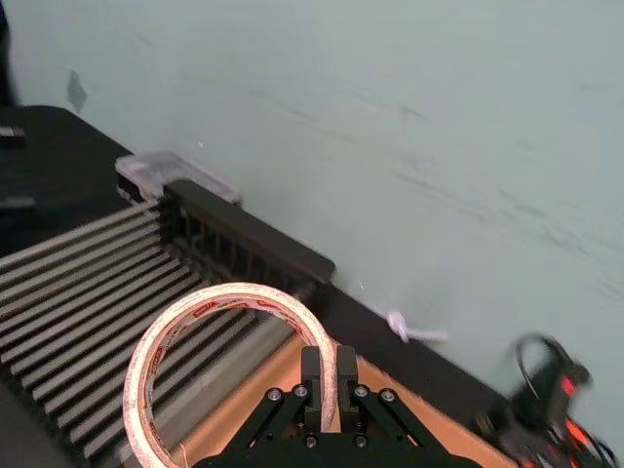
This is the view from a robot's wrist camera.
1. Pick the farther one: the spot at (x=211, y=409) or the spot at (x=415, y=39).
It's the spot at (x=415, y=39).
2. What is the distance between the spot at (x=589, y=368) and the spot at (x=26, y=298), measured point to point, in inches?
19.3 inches
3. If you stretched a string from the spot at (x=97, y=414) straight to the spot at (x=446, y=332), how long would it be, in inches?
Around 12.9 inches, point to point.
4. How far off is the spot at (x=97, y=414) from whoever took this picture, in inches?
Close to 11.1 inches.
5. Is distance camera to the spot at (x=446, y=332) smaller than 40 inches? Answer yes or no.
yes
